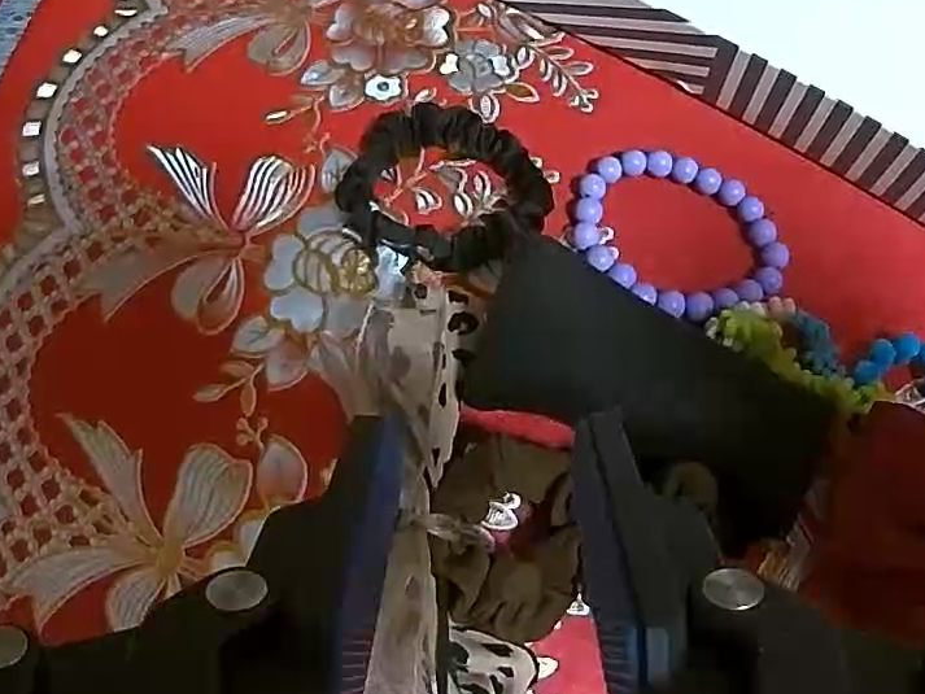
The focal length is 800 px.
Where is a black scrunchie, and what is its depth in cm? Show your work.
Location: (462, 132)
Edges: (409, 257), (486, 121)
Apparent span = √((486 - 409)² + (257 - 121)²) = 156 px
True span ≈ 5.3 cm
Distance = focal length × true span / apparent span = 800 × 5.3 / 156 = 27.2 cm
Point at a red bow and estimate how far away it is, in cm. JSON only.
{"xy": [916, 542], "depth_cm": 19.3}
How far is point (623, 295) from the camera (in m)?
0.218
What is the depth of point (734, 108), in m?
0.281
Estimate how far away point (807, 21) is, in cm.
31.0
